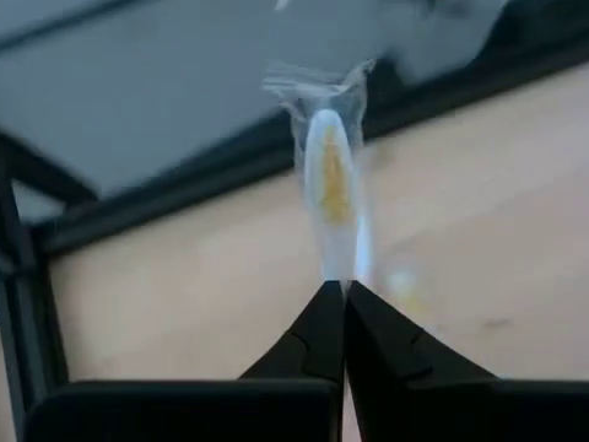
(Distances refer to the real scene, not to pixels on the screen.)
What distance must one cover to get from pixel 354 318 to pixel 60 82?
3.154 feet

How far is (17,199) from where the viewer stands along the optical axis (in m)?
0.249

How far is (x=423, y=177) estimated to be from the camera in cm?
23.7

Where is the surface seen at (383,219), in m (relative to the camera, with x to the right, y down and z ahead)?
(0.052, -0.001, 0.234)

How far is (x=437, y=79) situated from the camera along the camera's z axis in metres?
0.238

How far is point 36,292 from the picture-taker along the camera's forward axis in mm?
227

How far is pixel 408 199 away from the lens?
9.25 inches

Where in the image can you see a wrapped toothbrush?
(333,184)

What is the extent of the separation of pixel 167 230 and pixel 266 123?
93 mm

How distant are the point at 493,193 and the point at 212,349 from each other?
0.186 meters

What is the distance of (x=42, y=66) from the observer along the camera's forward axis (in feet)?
2.824

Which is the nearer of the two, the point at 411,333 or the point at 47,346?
the point at 411,333

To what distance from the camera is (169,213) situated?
9.49 inches

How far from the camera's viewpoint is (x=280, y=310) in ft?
0.740

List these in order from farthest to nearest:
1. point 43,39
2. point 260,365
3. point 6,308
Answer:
point 43,39, point 6,308, point 260,365

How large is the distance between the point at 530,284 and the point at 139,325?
0.224 m

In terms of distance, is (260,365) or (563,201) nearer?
(260,365)

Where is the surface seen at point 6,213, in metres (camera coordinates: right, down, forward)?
(-0.162, -0.004, 0.224)
